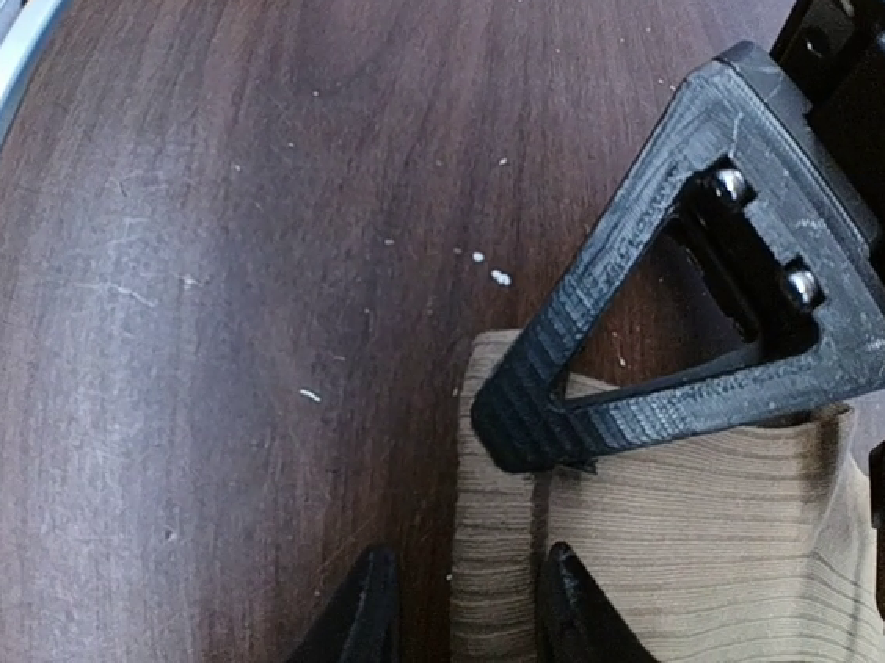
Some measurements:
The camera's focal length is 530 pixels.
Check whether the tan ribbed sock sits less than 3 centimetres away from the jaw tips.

No

